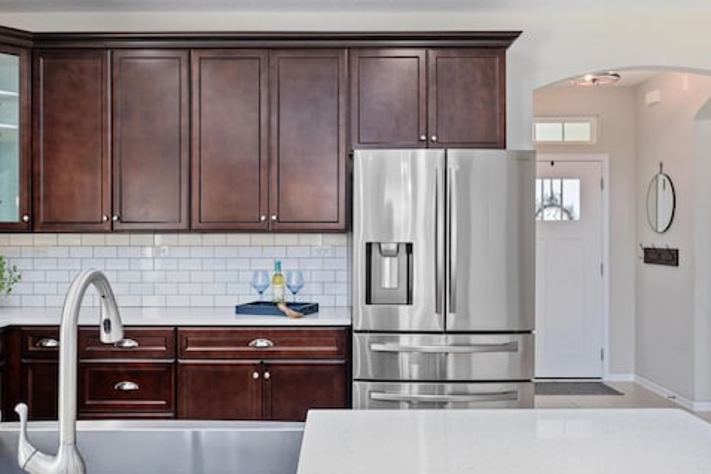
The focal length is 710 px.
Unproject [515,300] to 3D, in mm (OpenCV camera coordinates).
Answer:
(778, 312, 3435)

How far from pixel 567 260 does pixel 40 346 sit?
14.4 ft

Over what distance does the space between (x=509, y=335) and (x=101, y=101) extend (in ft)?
8.00

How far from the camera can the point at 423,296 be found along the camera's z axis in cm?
342

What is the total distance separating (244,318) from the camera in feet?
11.8

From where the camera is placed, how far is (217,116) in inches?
149

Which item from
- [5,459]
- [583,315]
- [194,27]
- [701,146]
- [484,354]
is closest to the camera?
[5,459]

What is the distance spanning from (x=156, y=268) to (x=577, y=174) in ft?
12.5

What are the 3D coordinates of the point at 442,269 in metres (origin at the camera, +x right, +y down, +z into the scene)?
(0.42, 0.16, 3.42)

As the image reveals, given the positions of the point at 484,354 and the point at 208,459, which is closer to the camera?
the point at 208,459

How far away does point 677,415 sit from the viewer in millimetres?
1676

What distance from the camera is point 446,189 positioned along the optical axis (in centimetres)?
343

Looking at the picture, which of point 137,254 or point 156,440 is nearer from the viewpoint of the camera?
point 156,440

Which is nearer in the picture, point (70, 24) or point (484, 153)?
point (484, 153)

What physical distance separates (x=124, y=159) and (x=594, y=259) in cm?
417

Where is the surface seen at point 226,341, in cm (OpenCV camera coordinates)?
(-64, 52, 350)

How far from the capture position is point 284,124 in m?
3.78

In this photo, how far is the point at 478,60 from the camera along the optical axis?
12.3 feet

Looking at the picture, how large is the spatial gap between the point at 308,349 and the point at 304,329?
0.35ft

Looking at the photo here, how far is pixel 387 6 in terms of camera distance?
3964mm

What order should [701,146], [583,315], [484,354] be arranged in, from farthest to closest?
1. [583,315]
2. [701,146]
3. [484,354]

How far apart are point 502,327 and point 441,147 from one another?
100 centimetres

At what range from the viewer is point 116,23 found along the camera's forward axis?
4.07 m
